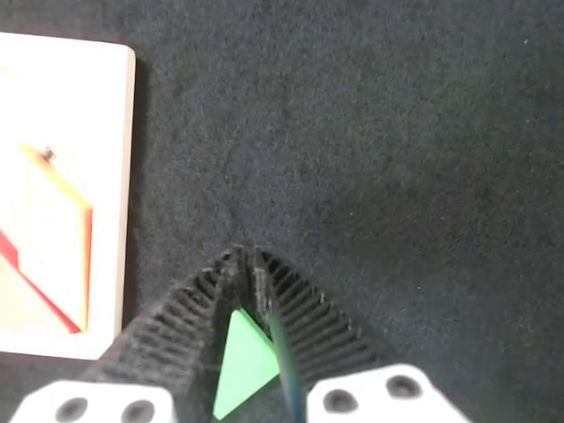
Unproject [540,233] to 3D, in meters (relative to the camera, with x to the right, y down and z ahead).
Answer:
(0.105, 0.009, 0.168)

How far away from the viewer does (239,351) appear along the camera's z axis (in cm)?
16.1

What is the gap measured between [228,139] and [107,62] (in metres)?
0.052

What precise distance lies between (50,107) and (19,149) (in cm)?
2.0

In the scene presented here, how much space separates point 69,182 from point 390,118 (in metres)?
0.128

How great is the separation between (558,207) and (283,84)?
12.2cm

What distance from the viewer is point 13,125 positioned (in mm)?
155

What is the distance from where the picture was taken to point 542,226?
168 mm

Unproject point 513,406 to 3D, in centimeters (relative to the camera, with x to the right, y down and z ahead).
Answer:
(9.8, 8.3, 17.5)

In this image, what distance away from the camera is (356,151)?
16.2 centimetres

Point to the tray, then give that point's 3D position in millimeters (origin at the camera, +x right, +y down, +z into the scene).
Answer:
[118,174], at (-62, -14, 154)

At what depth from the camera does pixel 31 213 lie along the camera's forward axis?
0.156 metres

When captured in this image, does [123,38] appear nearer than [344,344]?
No

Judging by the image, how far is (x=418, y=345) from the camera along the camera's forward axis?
17.1 cm

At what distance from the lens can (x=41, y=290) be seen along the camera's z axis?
0.157 meters

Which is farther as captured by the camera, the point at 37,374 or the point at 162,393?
the point at 37,374

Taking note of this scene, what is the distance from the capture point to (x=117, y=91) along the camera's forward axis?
15.1cm

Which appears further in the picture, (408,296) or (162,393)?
(408,296)

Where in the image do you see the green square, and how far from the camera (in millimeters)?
[238,358], 161 millimeters
